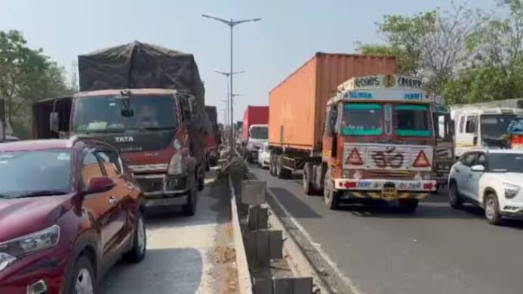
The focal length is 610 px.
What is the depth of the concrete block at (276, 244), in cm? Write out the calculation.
Opposite edges: (276, 229), (276, 259)
Real size: about 38.6 cm
Size in the image = 259 - 229 = 30 px
Depth = focal length * real size / size in the image = 610 * 38.6 / 30 = 784.9 cm
